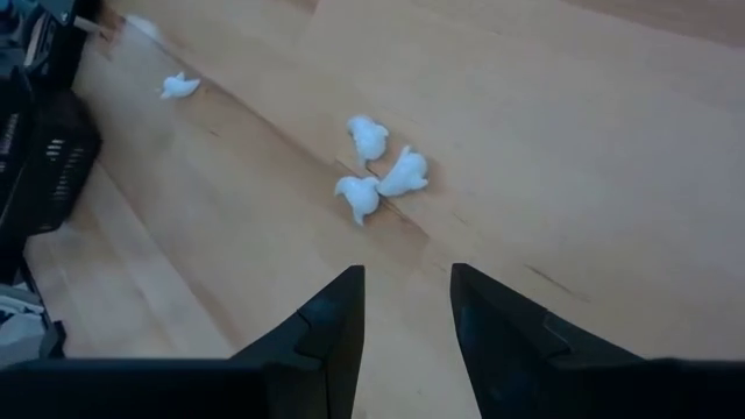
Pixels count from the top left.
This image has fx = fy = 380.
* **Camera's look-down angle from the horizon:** 56 deg
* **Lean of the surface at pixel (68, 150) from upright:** 6 deg
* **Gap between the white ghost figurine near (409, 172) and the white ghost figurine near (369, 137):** 1.0 centimetres
